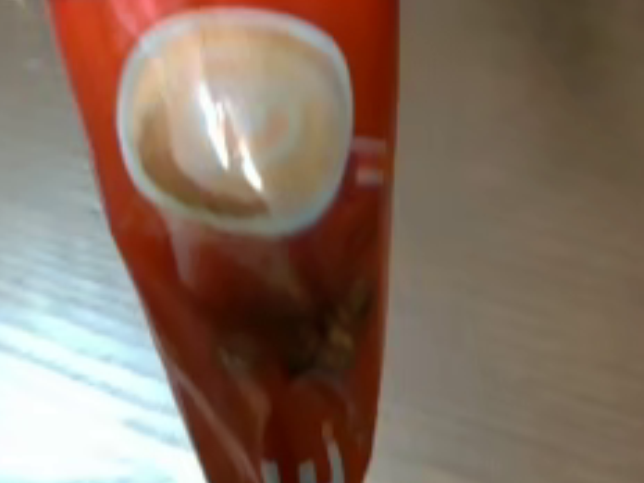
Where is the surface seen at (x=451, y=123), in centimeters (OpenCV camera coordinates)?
(3.5, -3.2, 24.7)

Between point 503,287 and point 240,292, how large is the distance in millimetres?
198

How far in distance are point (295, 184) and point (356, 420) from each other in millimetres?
20

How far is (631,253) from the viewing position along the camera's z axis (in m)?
0.254

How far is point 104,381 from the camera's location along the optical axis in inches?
10.38

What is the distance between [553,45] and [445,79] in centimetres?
3.0

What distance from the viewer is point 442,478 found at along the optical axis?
269 mm

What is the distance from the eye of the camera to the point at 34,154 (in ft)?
0.820

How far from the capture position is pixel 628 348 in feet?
0.852

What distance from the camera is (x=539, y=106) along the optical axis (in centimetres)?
24.6

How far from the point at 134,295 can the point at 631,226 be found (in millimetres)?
141

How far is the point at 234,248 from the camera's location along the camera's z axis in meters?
0.066

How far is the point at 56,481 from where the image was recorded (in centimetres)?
27.1

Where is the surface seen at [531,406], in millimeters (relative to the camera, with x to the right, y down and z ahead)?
(60, 48, 264)

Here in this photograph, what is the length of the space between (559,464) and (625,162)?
90 millimetres

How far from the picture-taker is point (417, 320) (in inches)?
10.19

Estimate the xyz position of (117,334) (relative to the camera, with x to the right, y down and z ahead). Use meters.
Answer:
(-0.060, 0.027, 0.261)
